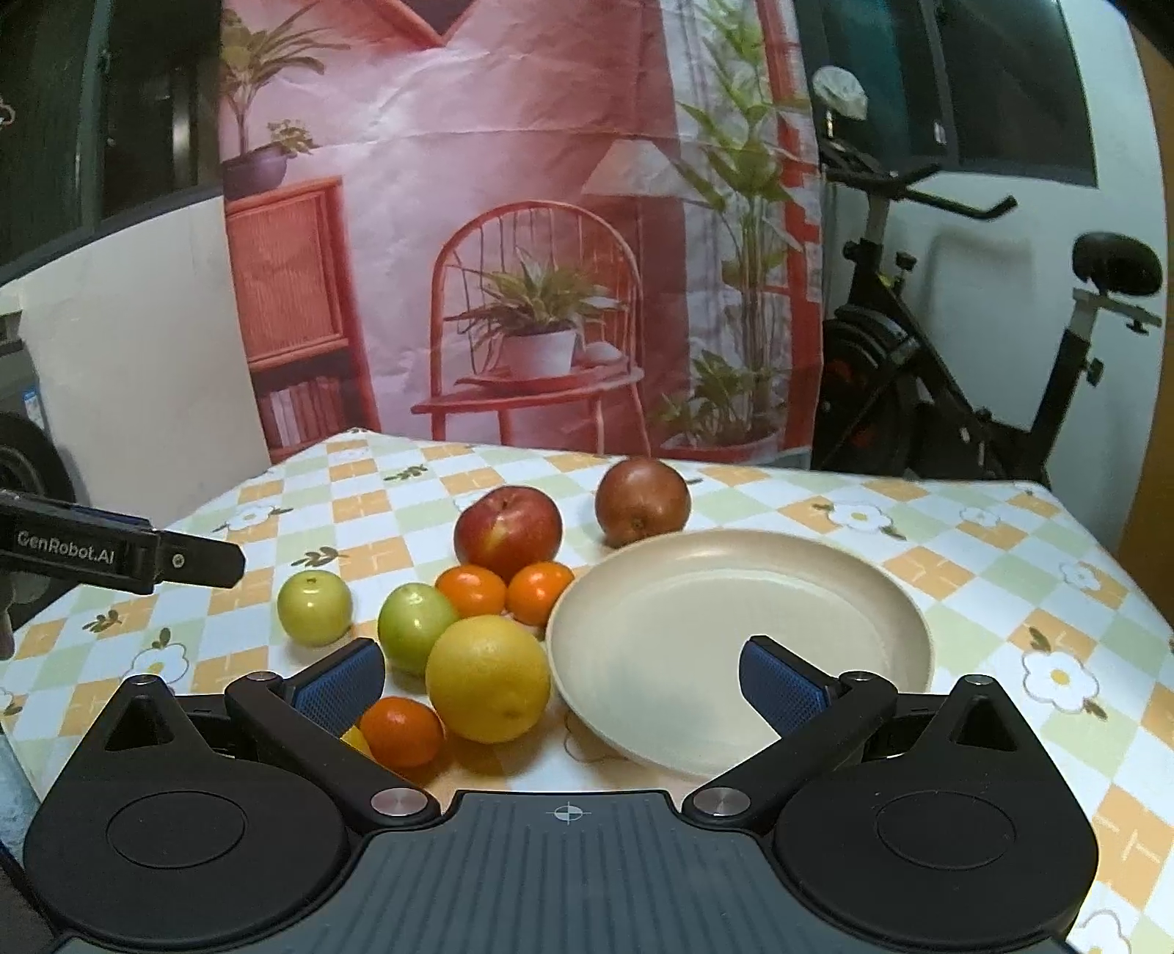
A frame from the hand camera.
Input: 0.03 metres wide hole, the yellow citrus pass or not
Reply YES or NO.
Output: NO.
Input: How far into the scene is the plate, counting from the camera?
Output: 0.242 metres.
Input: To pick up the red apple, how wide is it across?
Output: 0.068 metres.
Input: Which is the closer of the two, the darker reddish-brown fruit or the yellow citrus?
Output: The yellow citrus.
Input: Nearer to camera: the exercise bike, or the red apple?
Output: The red apple.
